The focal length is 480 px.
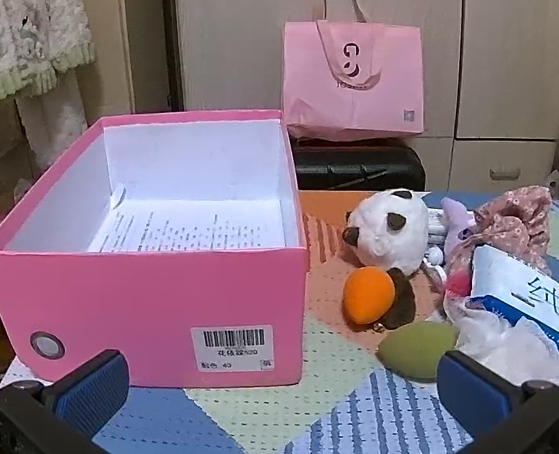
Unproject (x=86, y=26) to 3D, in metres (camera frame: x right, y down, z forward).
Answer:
(-0.471, -0.493, 1.049)

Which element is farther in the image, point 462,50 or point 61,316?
point 462,50

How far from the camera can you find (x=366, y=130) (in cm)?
103.5

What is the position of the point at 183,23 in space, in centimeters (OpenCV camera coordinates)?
(-22.5, -48.3, 105.9)

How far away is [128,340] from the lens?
0.941ft

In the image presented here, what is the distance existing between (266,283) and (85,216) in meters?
0.267

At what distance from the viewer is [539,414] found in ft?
0.256

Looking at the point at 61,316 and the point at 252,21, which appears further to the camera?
the point at 252,21

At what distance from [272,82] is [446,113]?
18.02 inches

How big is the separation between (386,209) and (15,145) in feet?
4.029

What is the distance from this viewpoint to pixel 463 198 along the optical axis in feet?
1.873

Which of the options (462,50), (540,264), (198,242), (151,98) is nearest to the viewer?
(540,264)

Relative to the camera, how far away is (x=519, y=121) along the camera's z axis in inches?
47.28

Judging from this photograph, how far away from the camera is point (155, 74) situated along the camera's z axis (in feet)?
4.351

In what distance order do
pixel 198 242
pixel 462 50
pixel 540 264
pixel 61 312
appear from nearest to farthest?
1. pixel 61 312
2. pixel 540 264
3. pixel 198 242
4. pixel 462 50

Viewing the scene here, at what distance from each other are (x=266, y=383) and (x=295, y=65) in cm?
85.2

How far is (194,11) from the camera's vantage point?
1.047 metres

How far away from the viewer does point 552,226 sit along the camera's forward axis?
505mm

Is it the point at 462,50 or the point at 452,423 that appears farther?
the point at 462,50

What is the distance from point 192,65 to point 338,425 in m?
1.002

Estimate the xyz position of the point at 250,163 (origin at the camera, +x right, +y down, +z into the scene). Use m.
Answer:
(-0.032, -0.070, 0.530)

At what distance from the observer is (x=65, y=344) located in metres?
0.289

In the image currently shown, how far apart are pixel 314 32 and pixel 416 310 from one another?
2.705ft
